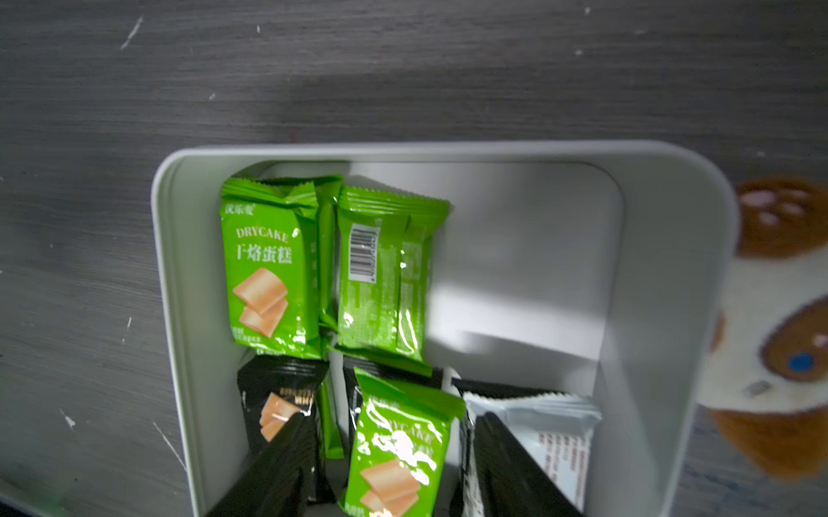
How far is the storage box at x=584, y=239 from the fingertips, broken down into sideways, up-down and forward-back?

right: 7.9 cm, up: 3.8 cm and forward: 5.6 cm

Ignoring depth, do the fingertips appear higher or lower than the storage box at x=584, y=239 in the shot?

lower

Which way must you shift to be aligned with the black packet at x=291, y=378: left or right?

left

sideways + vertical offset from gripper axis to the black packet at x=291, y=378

left: 5.6 cm and down: 2.5 cm

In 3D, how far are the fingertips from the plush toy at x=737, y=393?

approx. 11.2 cm

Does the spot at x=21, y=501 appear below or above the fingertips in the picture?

below

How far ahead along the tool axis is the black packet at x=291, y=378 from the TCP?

approx. 4.1 cm

